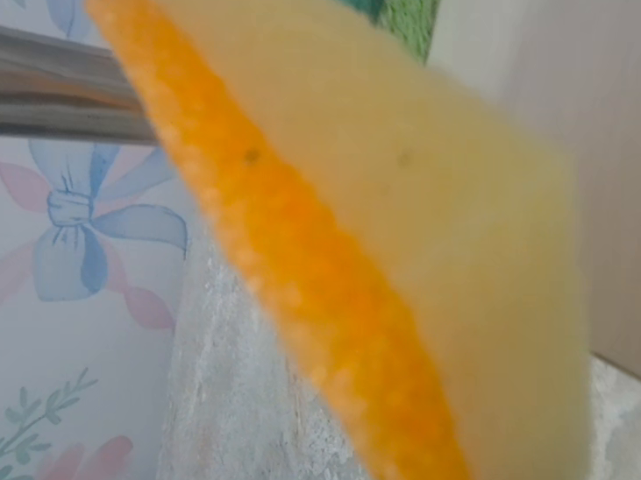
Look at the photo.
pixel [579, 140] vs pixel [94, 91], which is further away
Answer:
pixel [94, 91]
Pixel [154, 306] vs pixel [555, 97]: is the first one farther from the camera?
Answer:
Yes
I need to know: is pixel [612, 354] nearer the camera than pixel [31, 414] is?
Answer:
Yes
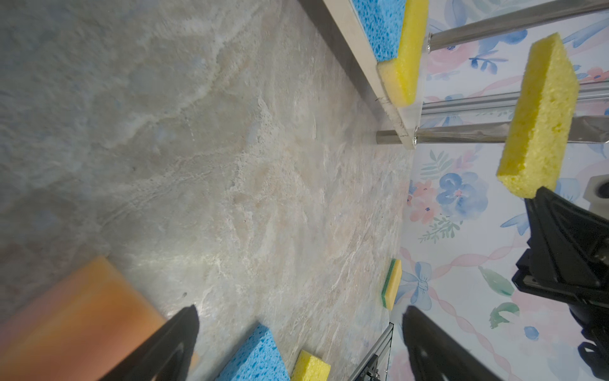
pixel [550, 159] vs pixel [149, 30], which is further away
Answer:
pixel [550, 159]
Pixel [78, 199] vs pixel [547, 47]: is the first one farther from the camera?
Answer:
No
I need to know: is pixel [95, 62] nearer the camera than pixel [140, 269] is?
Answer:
Yes
